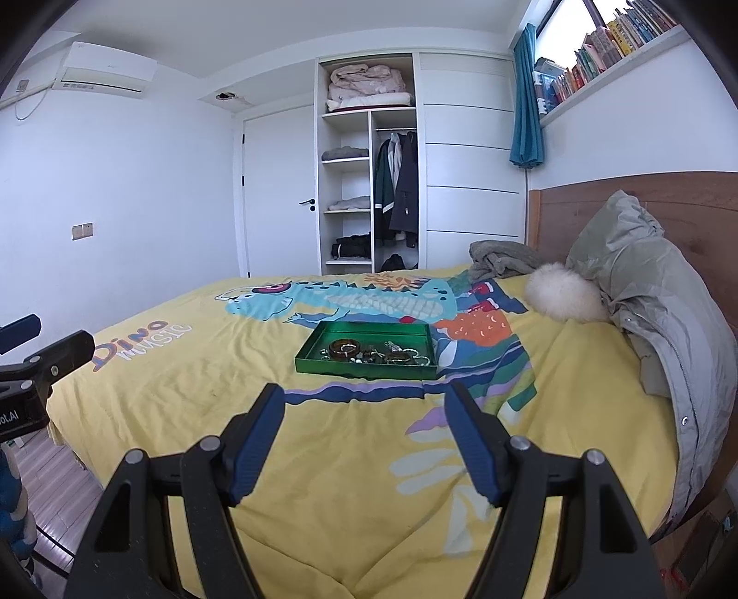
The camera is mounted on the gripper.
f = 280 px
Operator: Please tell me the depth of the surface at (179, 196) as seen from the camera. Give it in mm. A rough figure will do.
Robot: 1855 mm.
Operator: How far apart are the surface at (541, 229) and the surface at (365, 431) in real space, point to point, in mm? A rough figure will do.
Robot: 1439 mm.
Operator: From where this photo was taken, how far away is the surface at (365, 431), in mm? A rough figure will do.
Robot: 425 mm.
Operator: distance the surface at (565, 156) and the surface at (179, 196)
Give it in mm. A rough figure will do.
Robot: 2695 mm.
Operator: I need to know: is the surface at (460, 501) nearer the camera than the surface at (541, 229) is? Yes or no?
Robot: Yes.
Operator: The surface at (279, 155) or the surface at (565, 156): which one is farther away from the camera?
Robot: The surface at (279, 155).
